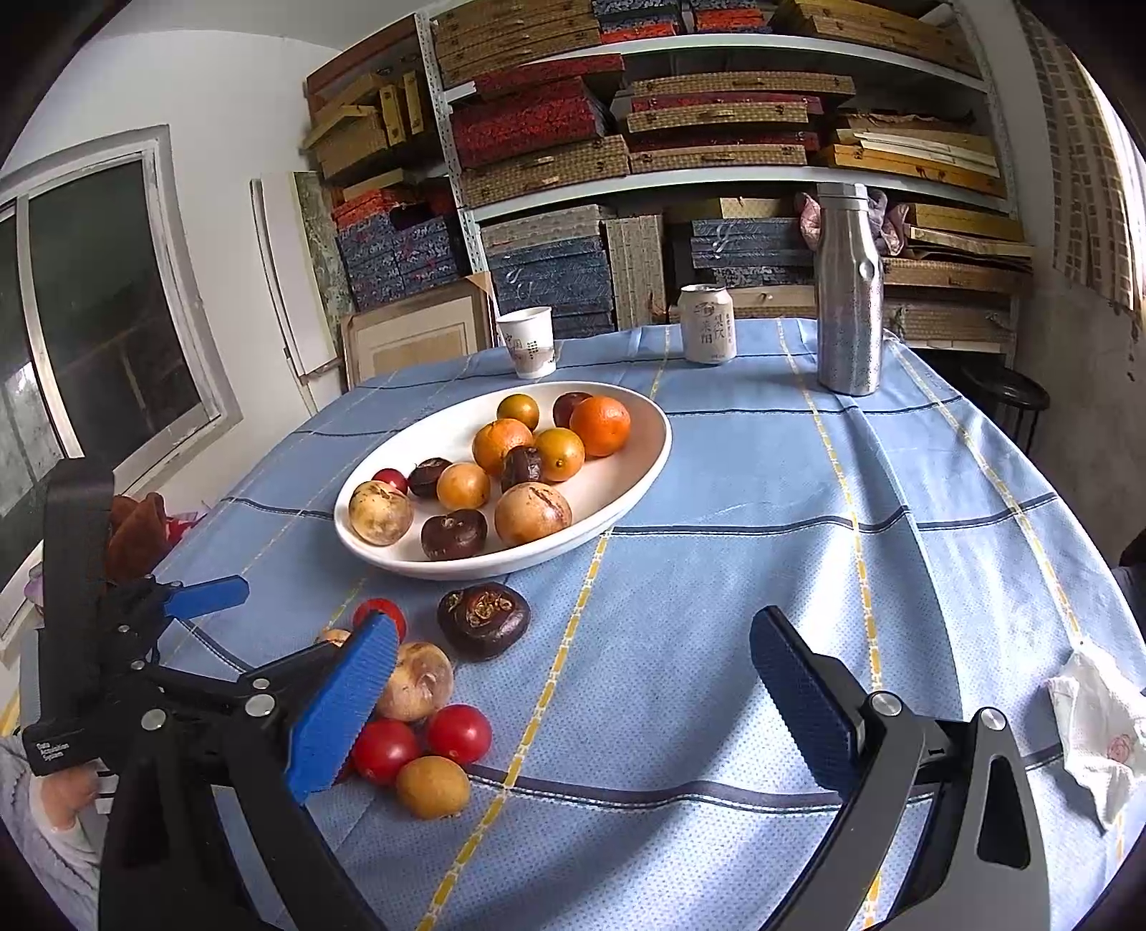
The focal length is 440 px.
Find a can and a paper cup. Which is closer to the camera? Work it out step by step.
Can: at (706, 305), depth: about 44.4 cm
Paper cup: at (527, 331), depth: about 52.4 cm
Comparison: 44.4 < 52.4
Answer: can
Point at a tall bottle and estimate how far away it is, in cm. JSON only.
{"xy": [849, 269], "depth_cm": 31.1}
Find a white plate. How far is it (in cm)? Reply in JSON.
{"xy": [451, 435], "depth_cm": 40.8}
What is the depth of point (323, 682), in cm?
7.4
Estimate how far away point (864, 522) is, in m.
0.228
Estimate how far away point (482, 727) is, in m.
0.160
